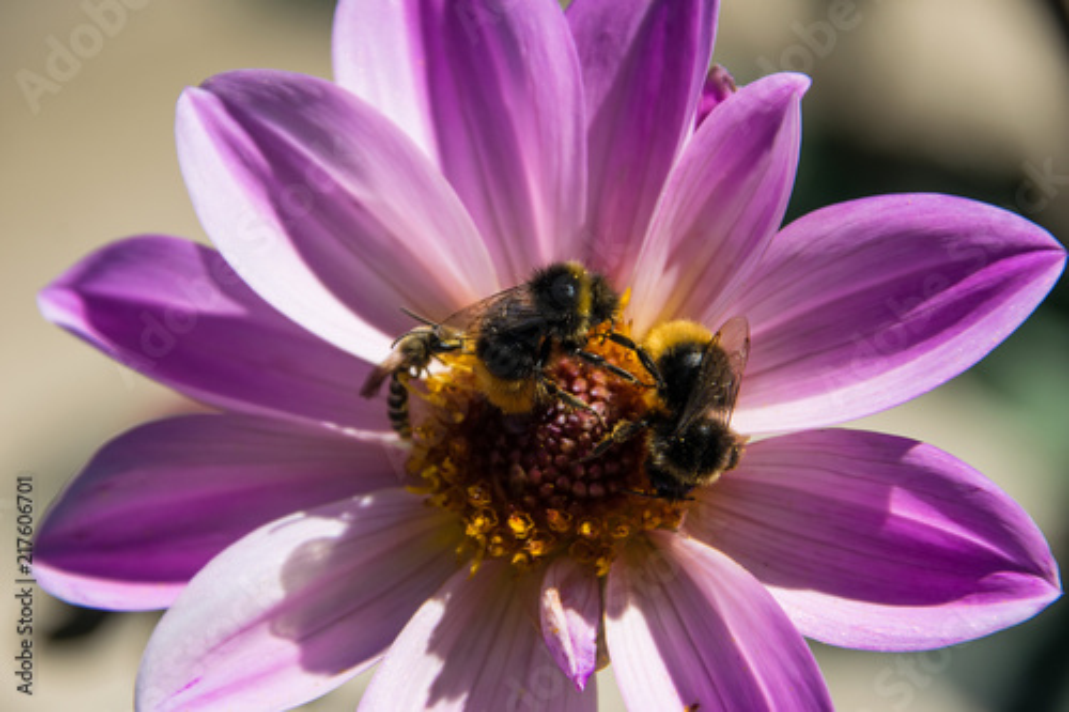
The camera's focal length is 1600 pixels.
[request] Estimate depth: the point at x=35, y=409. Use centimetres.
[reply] 13.8 cm
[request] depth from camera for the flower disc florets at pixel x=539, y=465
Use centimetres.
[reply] 10.5 cm
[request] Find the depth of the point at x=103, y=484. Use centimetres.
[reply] 10.1 cm
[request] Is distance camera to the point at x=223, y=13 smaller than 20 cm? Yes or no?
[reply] yes
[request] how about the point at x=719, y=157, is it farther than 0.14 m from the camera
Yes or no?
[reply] no
